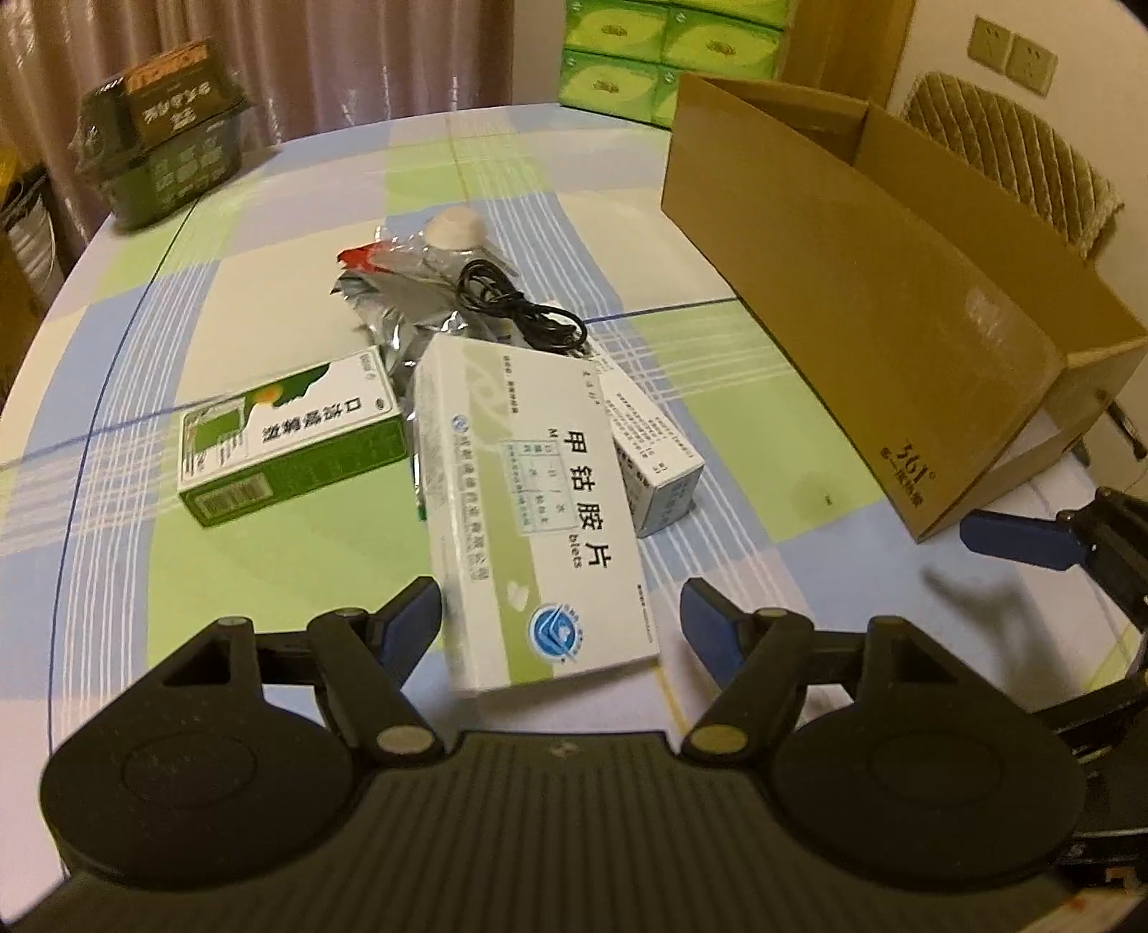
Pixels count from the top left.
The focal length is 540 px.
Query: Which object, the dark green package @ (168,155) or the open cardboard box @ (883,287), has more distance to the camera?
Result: The dark green package
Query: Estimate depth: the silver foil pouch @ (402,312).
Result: Approximately 23.7 cm
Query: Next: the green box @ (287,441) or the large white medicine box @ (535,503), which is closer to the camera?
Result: The large white medicine box
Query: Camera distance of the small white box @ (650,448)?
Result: Approximately 21.9 cm
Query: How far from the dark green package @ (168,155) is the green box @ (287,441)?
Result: Approximately 43.2 cm
